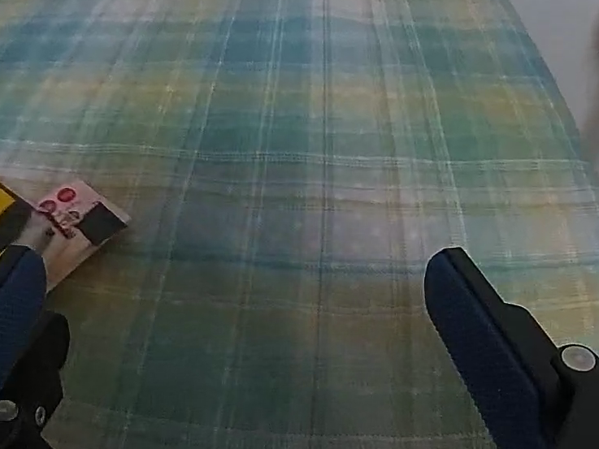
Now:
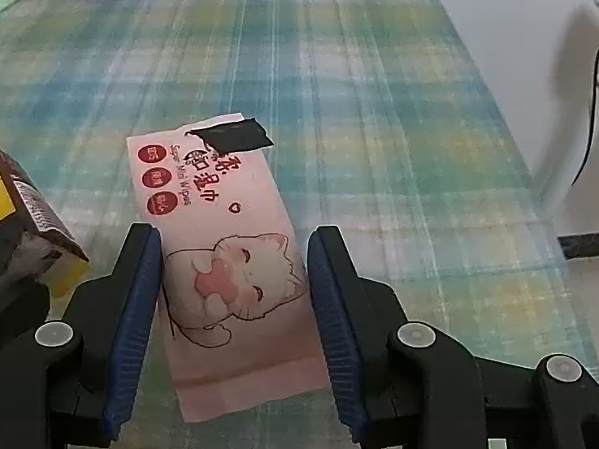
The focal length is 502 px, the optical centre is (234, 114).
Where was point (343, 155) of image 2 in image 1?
[356, 107]
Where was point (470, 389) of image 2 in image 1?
on the gripper
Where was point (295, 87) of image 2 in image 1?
[303, 28]
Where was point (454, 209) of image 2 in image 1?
[494, 181]
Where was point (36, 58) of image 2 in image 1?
[19, 1]
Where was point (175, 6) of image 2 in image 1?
out of view
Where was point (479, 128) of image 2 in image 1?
[524, 84]
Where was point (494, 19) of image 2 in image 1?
out of view
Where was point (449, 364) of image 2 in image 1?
on the gripper
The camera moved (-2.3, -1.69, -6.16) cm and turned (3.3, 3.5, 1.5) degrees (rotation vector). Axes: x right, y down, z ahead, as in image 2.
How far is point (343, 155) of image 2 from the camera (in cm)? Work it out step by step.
Match in image 1: (356, 107)
Lens distortion: small
With the camera's turn undone = (356, 107) rotated by (-3.3, -3.5, -1.5) degrees = (324, 133)
Shift in y = 133 - 155 = -22 px
Pixels from centre = 133 - 114 = 19 px
Depth = (focal length * move down - pixels from centre * move ahead) / shift = (502 * (-1.69) - 19 * (-6.16)) / (-22) = (-848.38 - (-117.04)) / (-22) = -731.34 / (-22) = 33.2 cm
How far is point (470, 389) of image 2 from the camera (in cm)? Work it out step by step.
Match in image 1: it moves with the camera, so can't triangulate
Depth by eye ~ 6.2 cm
